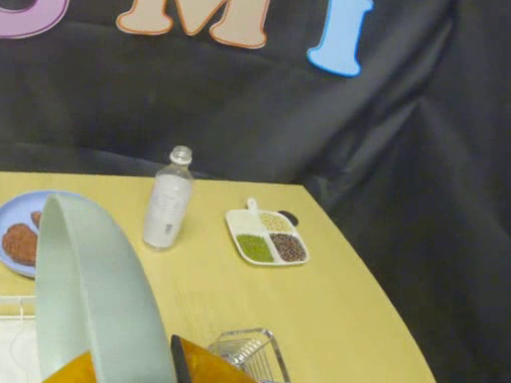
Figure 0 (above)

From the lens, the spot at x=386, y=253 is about 45.9 in away.
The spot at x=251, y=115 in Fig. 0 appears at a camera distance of 35.3 in.
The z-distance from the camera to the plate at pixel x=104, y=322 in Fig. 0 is 3.0 in.
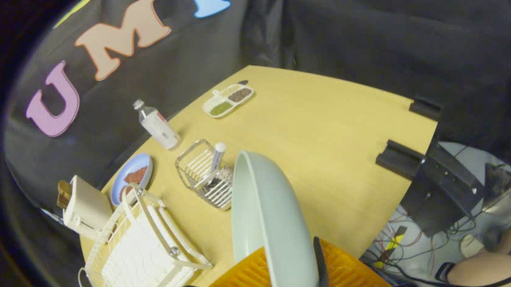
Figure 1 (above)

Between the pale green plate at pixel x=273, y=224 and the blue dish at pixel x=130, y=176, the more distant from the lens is the blue dish.
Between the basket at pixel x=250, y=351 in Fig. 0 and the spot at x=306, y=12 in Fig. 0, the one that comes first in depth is the basket at pixel x=250, y=351 in Fig. 0.
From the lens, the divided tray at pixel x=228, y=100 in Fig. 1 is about 26.0 in away.
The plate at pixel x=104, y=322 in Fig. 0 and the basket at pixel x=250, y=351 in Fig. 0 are 13.8 in apart.
